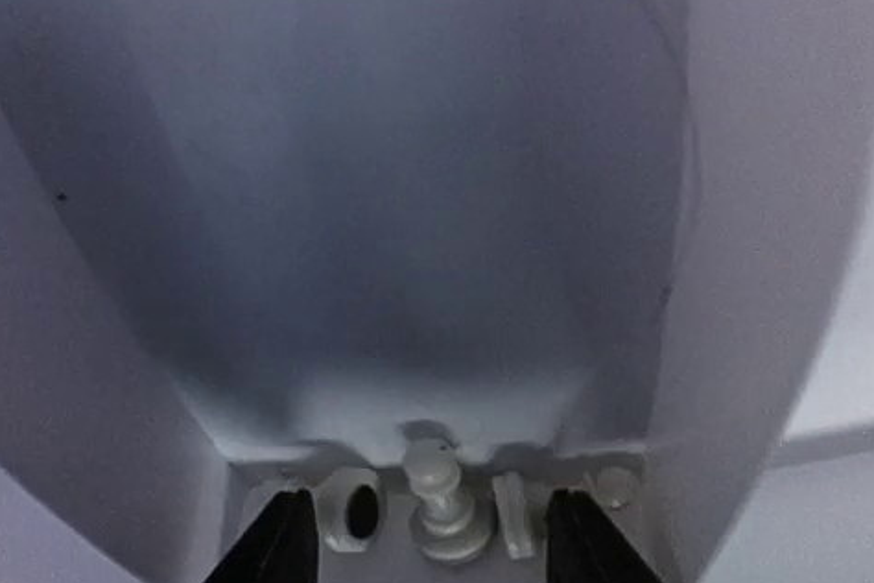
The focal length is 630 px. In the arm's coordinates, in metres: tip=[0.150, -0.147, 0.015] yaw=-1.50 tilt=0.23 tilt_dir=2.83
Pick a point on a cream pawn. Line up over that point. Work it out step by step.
Cream pawn: at (447, 500)
Where the gripper would land: (434, 498)
Error right in the image ≈ 0.002 m
Error up in the image ≈ -0.001 m
Image right, in the arm's axes = (cos(yaw), sin(yaw)) = (cos(-1.50), sin(-1.50)) = (0.071, -0.997)
Image up, in the arm's axes = (-sin(yaw), cos(yaw)) = (0.997, 0.071)
Move = error right × image right + error up × image up = 0.002 × (0.071, -0.997) + (-0.001) × (0.997, 0.071) = (-0.001, -0.002) m
Goal = tip + move = (0.150, -0.147) + (-0.001, -0.002) = (0.149, -0.149) m
Distance to move = √((-0.001)² + (-0.002)²) = 0.002 m
Lined up already (within 0.02 m)? 0.002 < 0.02, so yes
